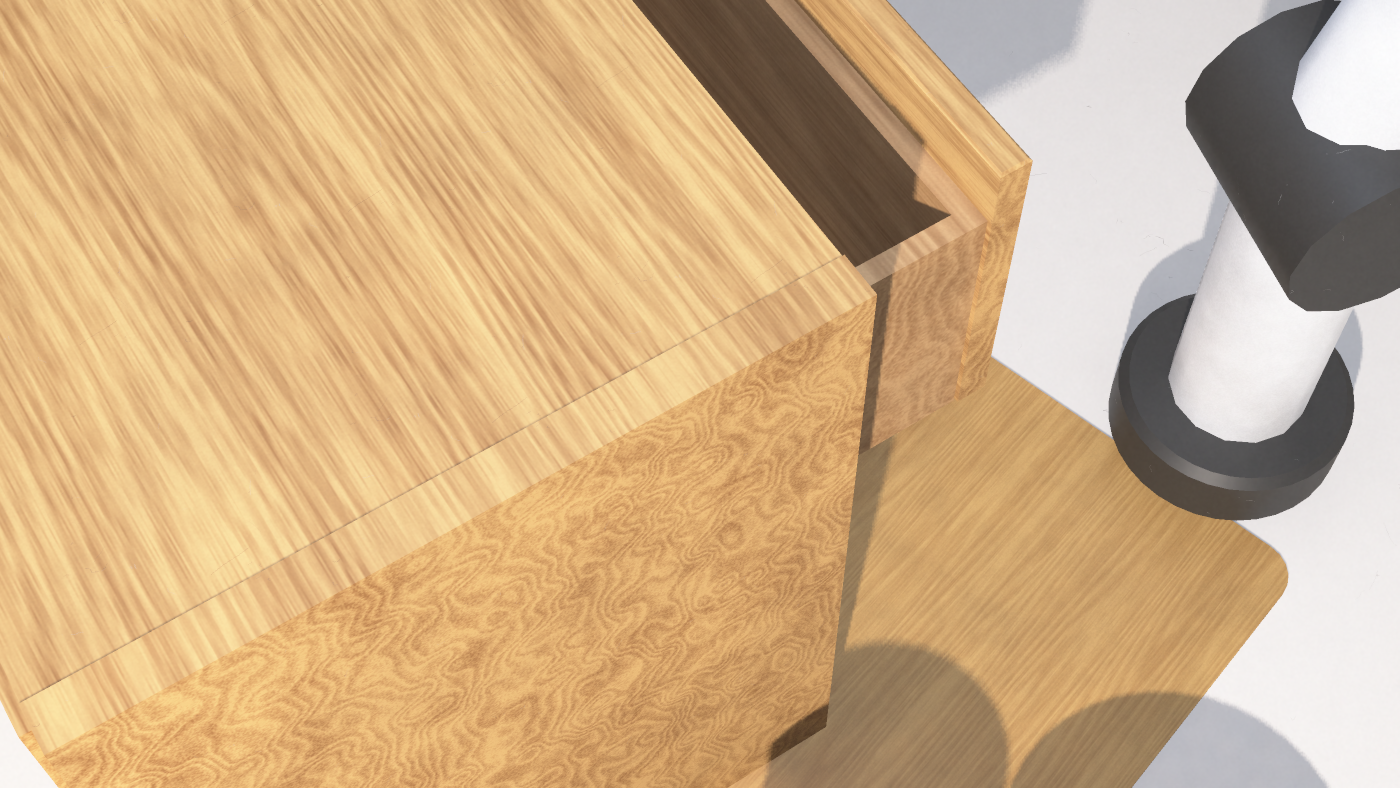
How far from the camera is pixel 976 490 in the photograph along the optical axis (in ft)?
2.954

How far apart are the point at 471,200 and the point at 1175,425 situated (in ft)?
1.311

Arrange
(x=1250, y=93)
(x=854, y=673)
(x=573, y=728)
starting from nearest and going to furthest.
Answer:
(x=573, y=728) < (x=1250, y=93) < (x=854, y=673)

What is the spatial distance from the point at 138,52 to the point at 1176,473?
470mm

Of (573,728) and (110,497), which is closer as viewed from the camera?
(110,497)

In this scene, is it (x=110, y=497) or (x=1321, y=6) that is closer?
(x=110, y=497)

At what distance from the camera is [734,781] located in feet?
2.724

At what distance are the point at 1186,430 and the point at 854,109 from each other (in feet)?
0.936

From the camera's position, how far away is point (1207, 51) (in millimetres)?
1028

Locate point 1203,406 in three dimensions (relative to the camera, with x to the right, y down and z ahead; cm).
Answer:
(21.1, 0.5, 86.1)

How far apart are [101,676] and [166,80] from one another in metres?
0.191

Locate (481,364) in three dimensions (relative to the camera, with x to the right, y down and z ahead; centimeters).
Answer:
(-5.9, -0.8, 55.9)

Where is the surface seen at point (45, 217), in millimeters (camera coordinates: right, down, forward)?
(-187, -50, 586)

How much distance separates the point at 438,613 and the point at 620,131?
15.0 centimetres

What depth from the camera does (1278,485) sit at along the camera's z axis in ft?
2.836

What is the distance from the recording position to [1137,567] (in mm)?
880

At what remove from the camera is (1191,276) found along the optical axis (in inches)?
37.73

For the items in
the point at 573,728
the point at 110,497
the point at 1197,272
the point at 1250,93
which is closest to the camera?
the point at 110,497

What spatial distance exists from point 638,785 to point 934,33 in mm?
446

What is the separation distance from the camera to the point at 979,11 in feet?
3.420

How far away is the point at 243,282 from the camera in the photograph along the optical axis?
0.574 meters

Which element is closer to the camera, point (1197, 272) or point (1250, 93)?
point (1250, 93)

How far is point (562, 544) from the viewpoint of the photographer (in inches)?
22.70
